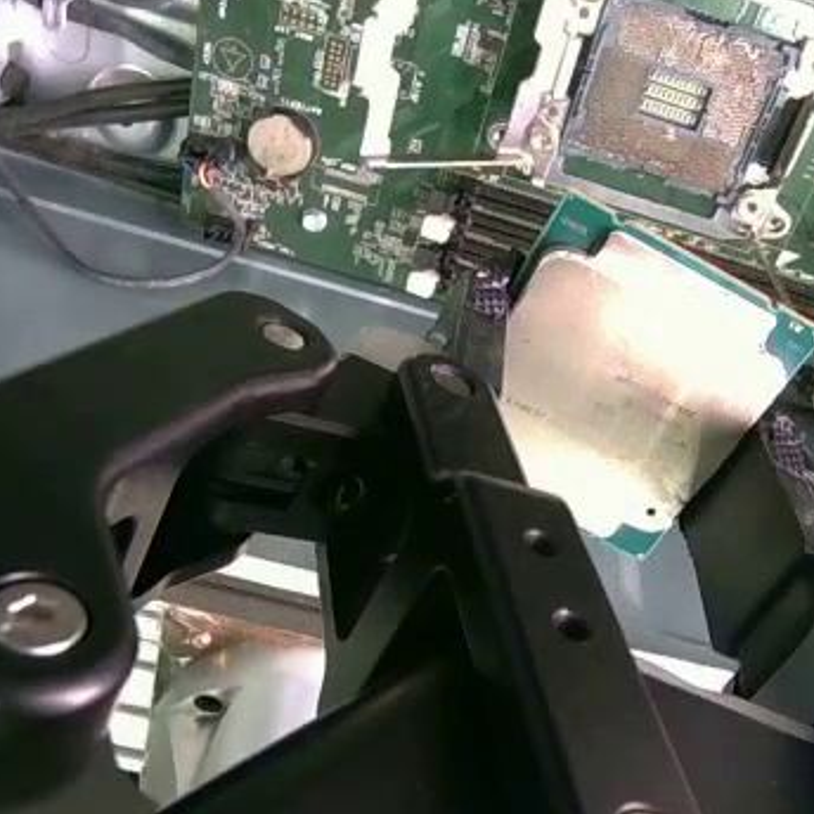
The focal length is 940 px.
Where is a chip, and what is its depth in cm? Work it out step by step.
Position in the image: (677, 98)
Opposite edges: (587, 68), (765, 127)
Size in the image = √((765 − 587)² + (127 − 68)²) = 188 px
Real size ≈ 5.8 cm
Distance from the camera = focal length × real size ÷ size in the image = 940 × 5.8 ÷ 188 = 29.0 cm
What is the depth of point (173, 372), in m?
0.093
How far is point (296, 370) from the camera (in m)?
0.103
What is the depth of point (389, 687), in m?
0.077
